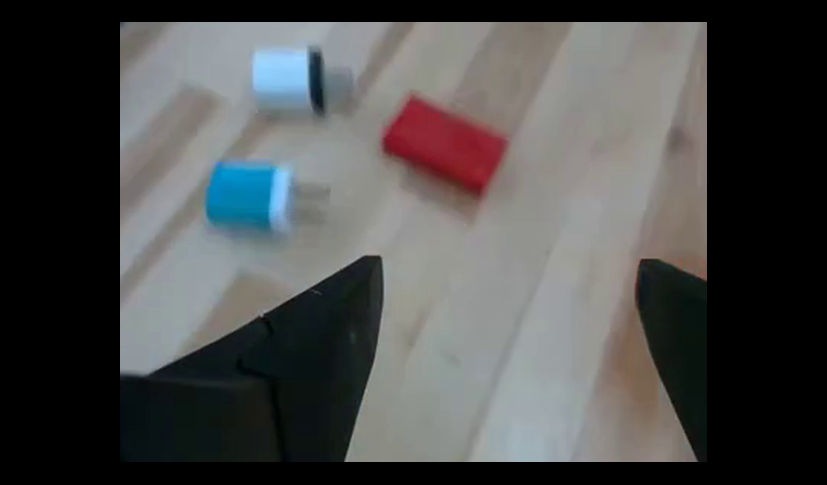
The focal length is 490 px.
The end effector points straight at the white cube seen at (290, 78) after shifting 0.100 m left and 0.023 m up.
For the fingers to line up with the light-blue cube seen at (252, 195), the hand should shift 0.106 m left.
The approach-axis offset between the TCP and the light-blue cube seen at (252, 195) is 0.111 m.
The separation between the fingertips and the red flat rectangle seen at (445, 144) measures 0.162 m.
